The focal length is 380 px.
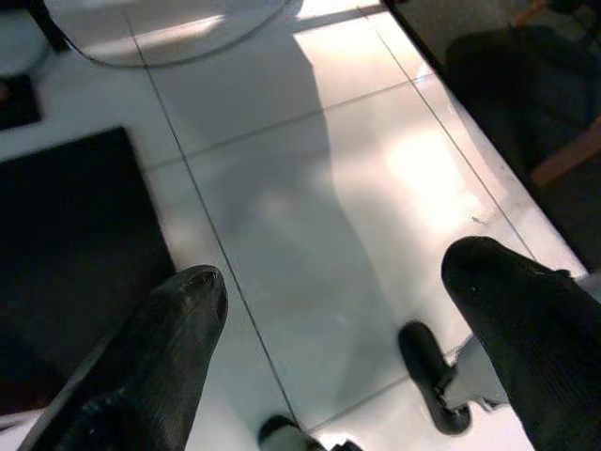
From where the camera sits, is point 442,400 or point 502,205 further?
point 502,205

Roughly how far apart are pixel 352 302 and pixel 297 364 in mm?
148

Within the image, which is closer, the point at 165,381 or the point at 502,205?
the point at 165,381

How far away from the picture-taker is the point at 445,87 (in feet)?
3.018

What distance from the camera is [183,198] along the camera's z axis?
74.0 cm

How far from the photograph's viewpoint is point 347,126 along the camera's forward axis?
2.799ft

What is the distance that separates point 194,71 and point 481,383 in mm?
814

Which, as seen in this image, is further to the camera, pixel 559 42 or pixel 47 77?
pixel 559 42

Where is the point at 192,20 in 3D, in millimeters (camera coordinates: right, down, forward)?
(-273, -489, 911)

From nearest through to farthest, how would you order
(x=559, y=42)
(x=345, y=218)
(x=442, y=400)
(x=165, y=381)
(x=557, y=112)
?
1. (x=165, y=381)
2. (x=442, y=400)
3. (x=345, y=218)
4. (x=557, y=112)
5. (x=559, y=42)

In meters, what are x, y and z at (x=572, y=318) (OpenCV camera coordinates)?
(0.046, 0.016, 0.065)

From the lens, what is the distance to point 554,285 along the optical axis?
7.3cm

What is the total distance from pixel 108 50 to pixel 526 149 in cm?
98.6

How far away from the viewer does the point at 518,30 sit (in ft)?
3.837

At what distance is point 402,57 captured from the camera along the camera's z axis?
0.943 metres

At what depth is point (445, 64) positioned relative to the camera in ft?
3.414

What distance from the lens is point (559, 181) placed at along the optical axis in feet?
2.835

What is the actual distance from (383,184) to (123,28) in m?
0.692

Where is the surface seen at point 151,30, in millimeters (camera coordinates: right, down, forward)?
(-361, -453, 888)

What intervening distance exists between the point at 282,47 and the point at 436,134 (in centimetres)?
41.7

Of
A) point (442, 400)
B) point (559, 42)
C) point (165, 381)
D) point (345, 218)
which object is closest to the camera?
point (165, 381)

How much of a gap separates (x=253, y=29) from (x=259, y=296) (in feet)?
2.119

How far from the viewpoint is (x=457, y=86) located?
0.925 m
